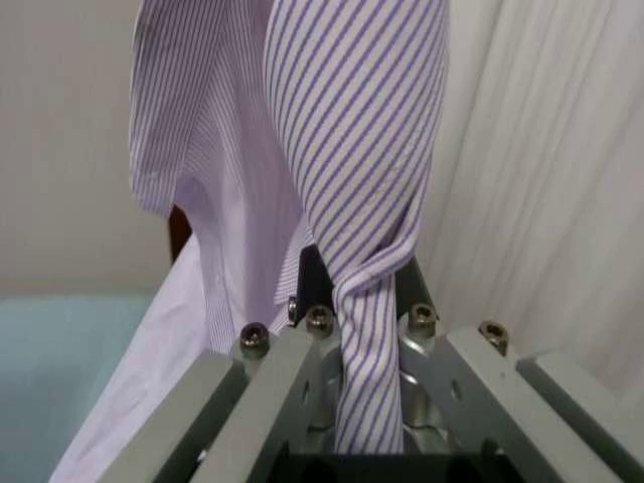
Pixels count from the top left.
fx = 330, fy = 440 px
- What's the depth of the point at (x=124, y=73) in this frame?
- 17.4 inches
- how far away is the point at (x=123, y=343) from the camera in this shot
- 20.1 inches
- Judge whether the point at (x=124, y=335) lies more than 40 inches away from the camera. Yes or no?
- No
